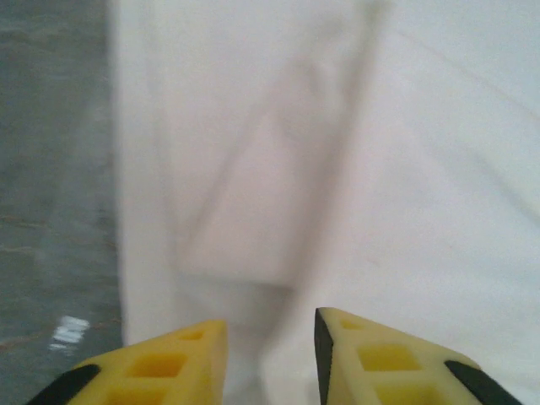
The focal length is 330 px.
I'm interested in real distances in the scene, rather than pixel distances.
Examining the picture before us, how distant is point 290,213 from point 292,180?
0.047ft

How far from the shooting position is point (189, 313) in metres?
0.139

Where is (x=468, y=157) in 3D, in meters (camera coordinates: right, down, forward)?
(0.098, -0.022, 0.159)

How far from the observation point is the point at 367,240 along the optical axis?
0.498ft

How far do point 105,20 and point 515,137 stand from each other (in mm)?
193

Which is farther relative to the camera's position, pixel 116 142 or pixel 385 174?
pixel 385 174

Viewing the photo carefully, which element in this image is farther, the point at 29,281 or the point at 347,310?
the point at 347,310

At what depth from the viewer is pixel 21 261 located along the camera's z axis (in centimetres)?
12.6

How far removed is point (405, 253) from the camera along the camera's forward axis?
6.14 inches

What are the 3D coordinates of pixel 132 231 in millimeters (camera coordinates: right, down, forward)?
(-54, 11, 133)

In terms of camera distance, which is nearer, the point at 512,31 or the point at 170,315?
the point at 170,315

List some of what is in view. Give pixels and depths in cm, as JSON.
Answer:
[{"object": "white cloth", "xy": [337, 169], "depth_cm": 14.8}]

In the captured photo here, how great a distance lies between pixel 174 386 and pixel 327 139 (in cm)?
11.4

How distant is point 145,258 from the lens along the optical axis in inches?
5.30

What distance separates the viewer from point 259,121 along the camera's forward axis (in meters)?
0.140

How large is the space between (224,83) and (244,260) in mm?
75

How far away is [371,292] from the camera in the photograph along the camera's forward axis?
154mm

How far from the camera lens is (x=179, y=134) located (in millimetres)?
134
